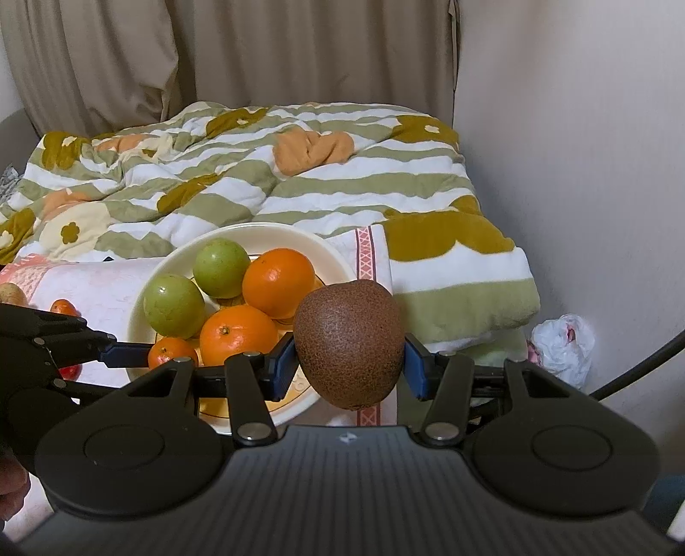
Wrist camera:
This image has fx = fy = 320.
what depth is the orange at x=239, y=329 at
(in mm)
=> Depth: 202 mm.
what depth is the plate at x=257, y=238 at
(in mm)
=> About 304 mm.
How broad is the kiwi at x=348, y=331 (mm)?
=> My estimate is 44 mm.
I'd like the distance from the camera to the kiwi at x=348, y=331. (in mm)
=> I'd say 119 mm.
